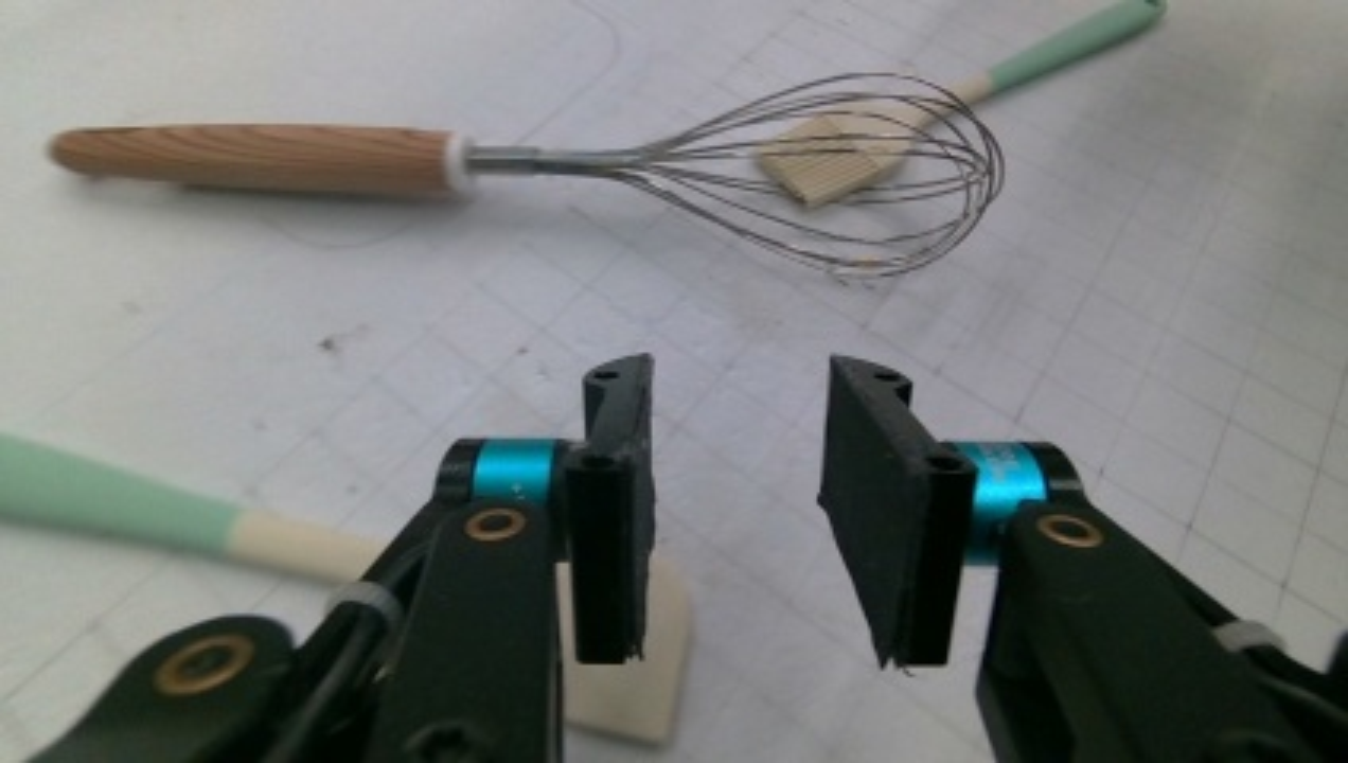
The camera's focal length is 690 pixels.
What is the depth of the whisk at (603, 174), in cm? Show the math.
Actual size ≈ 28.8 cm
Edge pixels: (84, 174), (1003, 174)
Size in pixels = 1003 − 84 = 919 px
Distance = focal length × actual size ÷ size in pixels = 690 × 28.8 ÷ 919 = 21.6 cm
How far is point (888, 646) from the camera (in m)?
0.083
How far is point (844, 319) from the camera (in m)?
0.200
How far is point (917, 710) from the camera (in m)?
0.150
